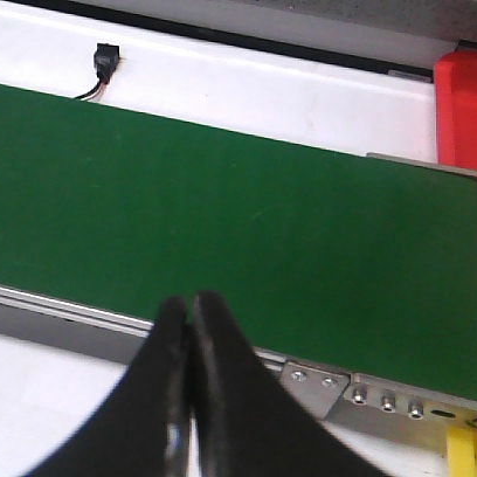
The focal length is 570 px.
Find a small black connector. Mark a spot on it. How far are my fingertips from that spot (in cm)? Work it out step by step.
Where the fingertips would meet: at (196, 340), depth ~ 11.7 cm
Small black connector: at (108, 53), depth ~ 50.2 cm
Forward = object depth - fingertip depth = 50.2 - 11.7 = 38.5 cm
Right of the fingertips ~ -7.5 cm
Down from the fingertips ~ -14.7 cm
Distance = sqrt(forward**2 + right**2 + down**2) = sqrt(38.5**2 + (-7.5)**2 + (-14.7)**2) = 41.9 cm
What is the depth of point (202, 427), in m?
0.090
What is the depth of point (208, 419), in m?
0.077
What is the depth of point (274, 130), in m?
0.474
